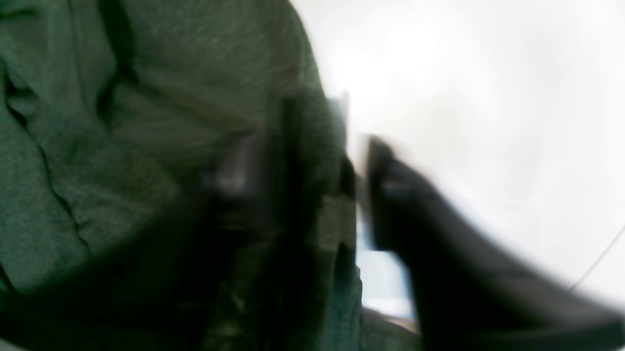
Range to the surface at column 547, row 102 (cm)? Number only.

10.1

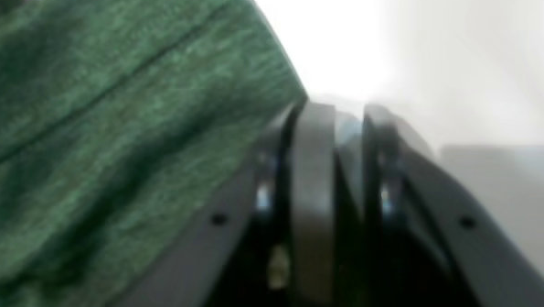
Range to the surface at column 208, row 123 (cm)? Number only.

11.9

